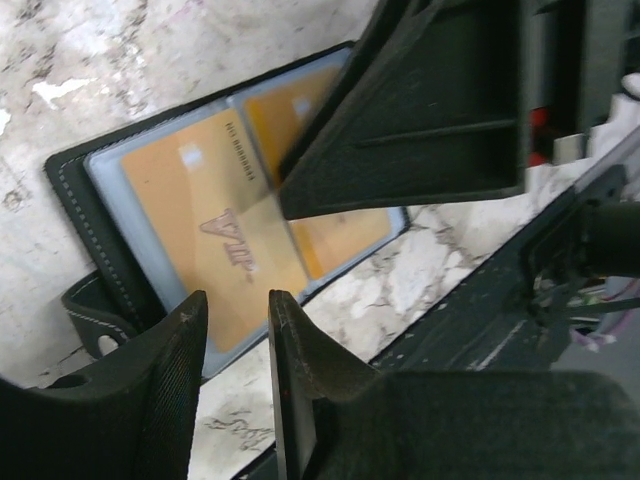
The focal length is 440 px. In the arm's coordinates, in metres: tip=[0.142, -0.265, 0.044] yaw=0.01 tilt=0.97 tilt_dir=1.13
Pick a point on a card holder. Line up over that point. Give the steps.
Card holder: at (79, 199)
Going straight down, the gripper lands at: (193, 287)
Offset right in the image ≈ -0.046 m
Offset up in the image ≈ 0.034 m
Image right, in the arm's axes = (cos(yaw), sin(yaw)) = (cos(0.01), sin(0.01)) = (1.000, 0.010)
Image up, in the arm's axes = (-sin(yaw), cos(yaw)) = (-0.010, 1.000)
Move = offset right × image right + offset up × image up = -0.046 × (1.000, 0.010) + 0.034 × (-0.010, 1.000) = (-0.046, 0.034) m
Goal = tip + move = (0.142, -0.265) + (-0.046, 0.034) = (0.096, -0.231) m
Distance to move = √((-0.046)² + 0.034²) = 0.057 m
Lined up before the move (within 0.02 m)? 0.057 ≥ 0.02, so no
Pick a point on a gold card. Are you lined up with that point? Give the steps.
Gold card: at (201, 215)
Going straight down, the gripper lands at: (193, 287)
Offset right in the image ≈ -0.002 m
Offset up in the image ≈ 0.029 m
Image right, in the arm's axes = (cos(yaw), sin(yaw)) = (cos(0.01), sin(0.01)) = (1.000, 0.010)
Image up, in the arm's axes = (-sin(yaw), cos(yaw)) = (-0.010, 1.000)
Move = offset right × image right + offset up × image up = -0.002 × (1.000, 0.010) + 0.029 × (-0.010, 1.000) = (-0.002, 0.029) m
Goal = tip + move = (0.142, -0.265) + (-0.002, 0.029) = (0.140, -0.236) m
Distance to move = √((-0.002)² + 0.029²) = 0.029 m
Lined up (within 0.02 m)? 0.029 ≥ 0.02, so no
